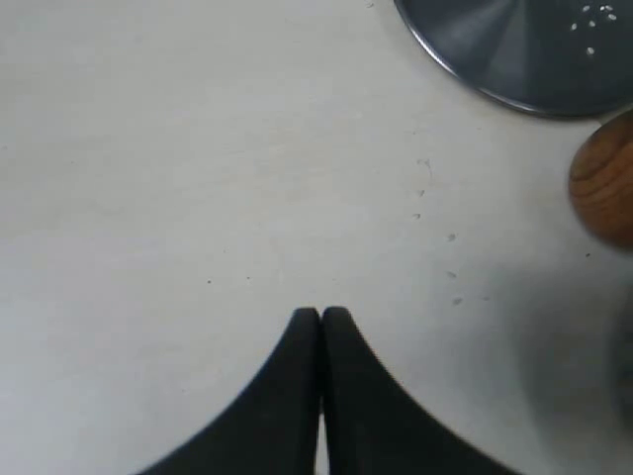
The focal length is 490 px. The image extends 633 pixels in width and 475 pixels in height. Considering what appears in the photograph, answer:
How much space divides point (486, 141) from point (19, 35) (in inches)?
10.52

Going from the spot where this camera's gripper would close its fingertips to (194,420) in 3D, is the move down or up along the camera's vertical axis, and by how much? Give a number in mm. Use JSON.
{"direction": "down", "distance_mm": 63}

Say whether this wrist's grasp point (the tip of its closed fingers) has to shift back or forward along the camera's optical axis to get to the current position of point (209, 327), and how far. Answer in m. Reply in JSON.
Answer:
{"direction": "forward", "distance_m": 0.119}

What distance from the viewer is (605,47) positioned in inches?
12.64

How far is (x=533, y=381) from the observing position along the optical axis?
0.255 meters

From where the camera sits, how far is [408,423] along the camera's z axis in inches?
2.77

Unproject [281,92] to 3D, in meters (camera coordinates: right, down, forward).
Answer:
(-0.019, -0.070, 0.279)

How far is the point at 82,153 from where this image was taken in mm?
252

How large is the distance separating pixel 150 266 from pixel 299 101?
0.122 meters

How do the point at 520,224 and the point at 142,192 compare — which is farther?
the point at 520,224

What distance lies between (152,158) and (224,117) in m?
0.045

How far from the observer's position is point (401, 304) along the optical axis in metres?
0.256

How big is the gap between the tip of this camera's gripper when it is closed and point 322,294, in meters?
0.132

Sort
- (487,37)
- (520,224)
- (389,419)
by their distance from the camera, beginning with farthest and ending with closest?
1. (487,37)
2. (520,224)
3. (389,419)

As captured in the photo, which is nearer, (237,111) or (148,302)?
(148,302)

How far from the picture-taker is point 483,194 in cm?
28.0

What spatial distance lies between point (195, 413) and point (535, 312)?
183 mm

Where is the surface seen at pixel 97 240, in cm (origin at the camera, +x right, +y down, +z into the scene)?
(-10.7, 1.3, 24.2)

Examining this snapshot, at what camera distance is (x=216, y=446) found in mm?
64

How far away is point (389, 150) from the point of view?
0.916ft

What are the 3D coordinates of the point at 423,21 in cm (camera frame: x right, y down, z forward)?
(6.6, -11.7, 29.7)

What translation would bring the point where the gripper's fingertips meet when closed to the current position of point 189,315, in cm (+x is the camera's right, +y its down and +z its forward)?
(-6.3, 1.7, 11.9)

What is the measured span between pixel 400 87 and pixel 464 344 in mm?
151

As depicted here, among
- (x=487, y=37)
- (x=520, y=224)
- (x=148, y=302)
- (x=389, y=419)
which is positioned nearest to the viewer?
(x=389, y=419)

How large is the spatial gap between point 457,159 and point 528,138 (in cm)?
4.9

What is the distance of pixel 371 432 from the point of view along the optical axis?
6.7 centimetres

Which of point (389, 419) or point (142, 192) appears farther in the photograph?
point (142, 192)
